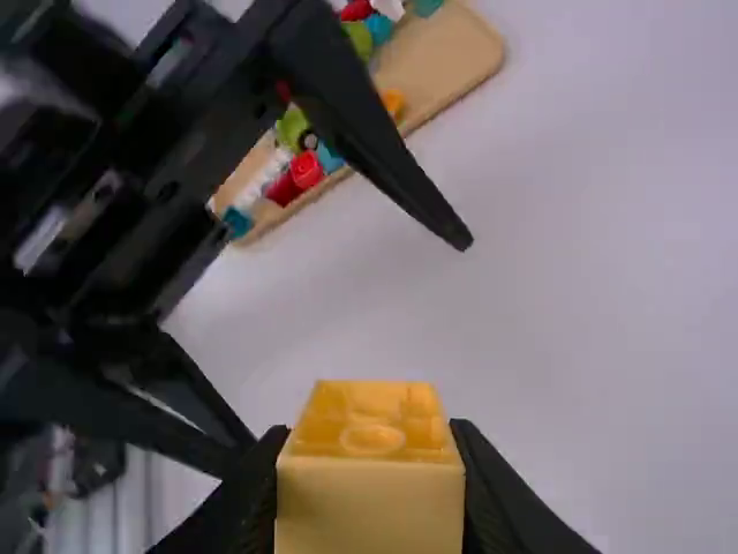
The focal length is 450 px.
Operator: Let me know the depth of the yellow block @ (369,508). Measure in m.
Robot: 0.075 metres
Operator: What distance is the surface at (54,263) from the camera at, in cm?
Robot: 13.4 centimetres
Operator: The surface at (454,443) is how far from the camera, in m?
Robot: 0.083 metres
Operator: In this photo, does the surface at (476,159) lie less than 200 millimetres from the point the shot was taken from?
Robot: no
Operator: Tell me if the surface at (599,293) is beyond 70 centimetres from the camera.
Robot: no
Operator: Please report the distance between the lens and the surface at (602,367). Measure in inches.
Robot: 12.0 inches
